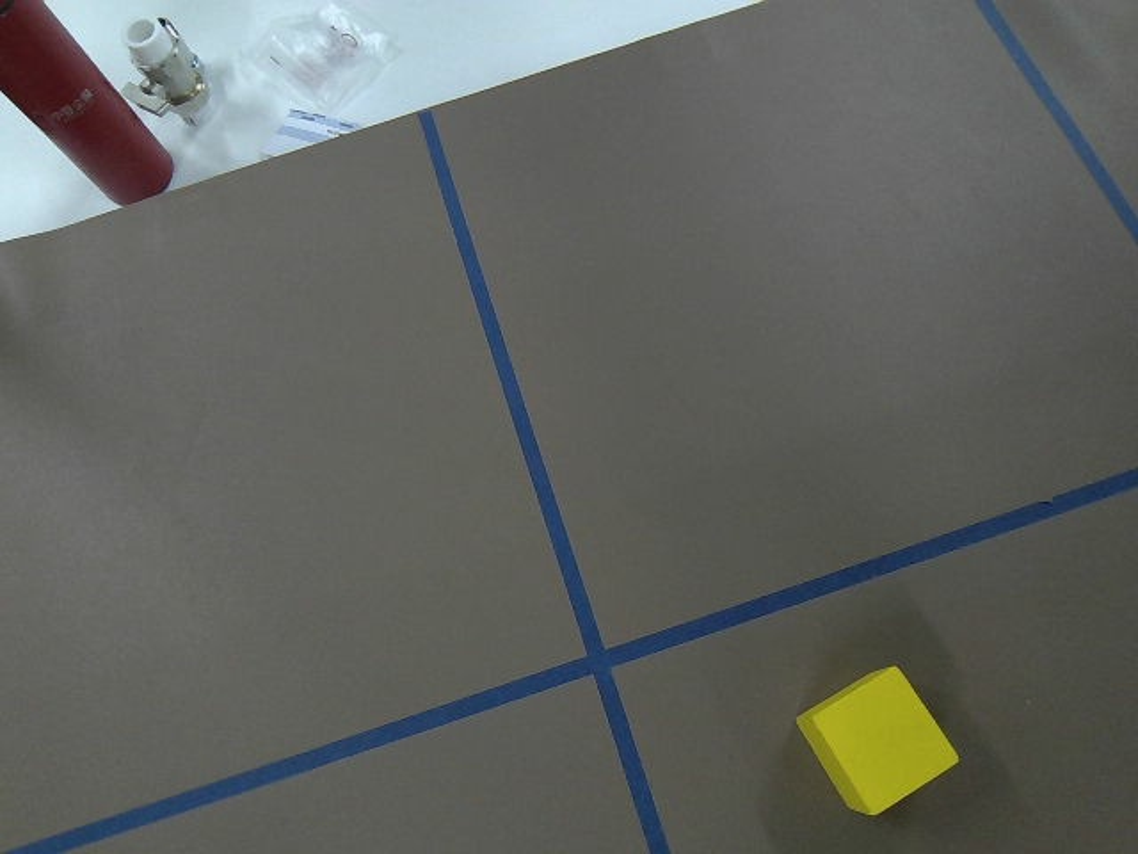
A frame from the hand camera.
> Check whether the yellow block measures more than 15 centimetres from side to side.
no
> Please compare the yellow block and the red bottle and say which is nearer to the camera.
the yellow block
